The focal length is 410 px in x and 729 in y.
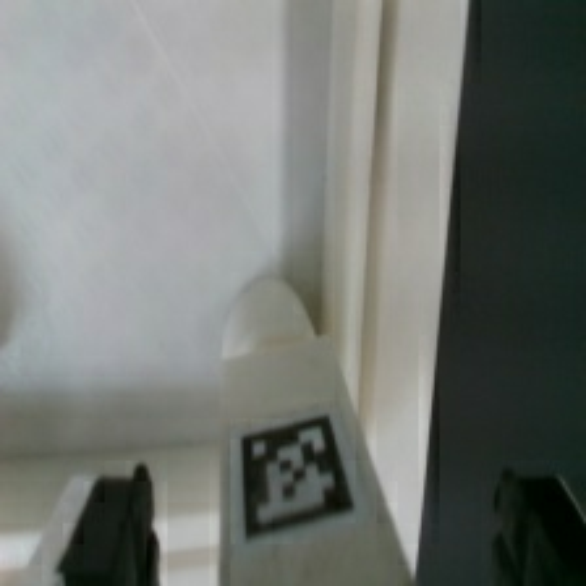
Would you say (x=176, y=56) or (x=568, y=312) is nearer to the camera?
(x=176, y=56)

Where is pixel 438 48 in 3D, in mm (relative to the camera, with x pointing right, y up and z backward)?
(37, 35, -108)

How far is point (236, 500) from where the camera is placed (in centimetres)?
8.7

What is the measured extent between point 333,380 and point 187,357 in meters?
0.057

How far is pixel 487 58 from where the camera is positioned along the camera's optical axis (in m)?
0.141

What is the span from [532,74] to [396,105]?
0.225 ft

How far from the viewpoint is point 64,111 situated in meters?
0.119

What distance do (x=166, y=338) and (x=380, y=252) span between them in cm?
7.1

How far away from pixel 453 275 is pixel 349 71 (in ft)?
0.222

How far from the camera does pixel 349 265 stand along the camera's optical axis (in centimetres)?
11.7

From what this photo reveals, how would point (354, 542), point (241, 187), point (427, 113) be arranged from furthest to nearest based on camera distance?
point (241, 187) → point (427, 113) → point (354, 542)

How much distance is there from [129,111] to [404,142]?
0.260ft

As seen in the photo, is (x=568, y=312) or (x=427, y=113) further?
(x=568, y=312)

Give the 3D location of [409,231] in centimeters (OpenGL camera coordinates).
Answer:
(3.2, 0.9, -11.7)

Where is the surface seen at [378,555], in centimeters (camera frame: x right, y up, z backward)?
(1.5, -2.8, -7.7)

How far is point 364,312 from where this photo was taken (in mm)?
120

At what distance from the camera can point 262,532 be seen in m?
0.082

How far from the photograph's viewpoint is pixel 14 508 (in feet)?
0.413

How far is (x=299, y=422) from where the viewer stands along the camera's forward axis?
0.098 m

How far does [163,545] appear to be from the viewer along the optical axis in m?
0.122

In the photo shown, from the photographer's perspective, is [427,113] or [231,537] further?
[427,113]

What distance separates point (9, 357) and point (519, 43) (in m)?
0.176

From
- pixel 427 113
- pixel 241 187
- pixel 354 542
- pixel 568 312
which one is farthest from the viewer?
pixel 568 312
